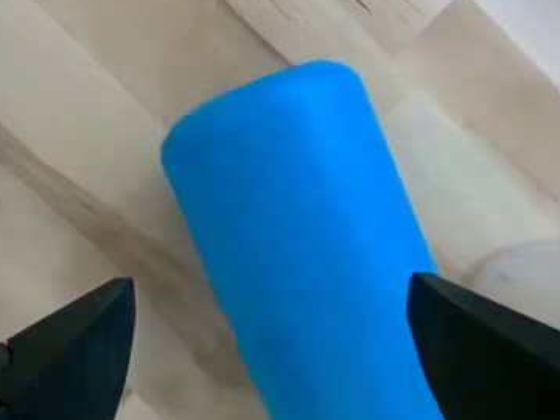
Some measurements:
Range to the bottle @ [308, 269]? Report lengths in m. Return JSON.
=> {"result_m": 0.154}
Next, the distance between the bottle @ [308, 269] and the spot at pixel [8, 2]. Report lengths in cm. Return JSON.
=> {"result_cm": 16.0}
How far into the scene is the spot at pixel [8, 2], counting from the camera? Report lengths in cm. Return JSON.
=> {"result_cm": 19.4}
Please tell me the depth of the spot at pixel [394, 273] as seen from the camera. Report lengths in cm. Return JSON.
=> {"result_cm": 15.5}
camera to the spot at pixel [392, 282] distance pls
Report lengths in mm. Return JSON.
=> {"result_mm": 154}
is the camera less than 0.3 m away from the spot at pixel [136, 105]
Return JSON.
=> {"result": true}
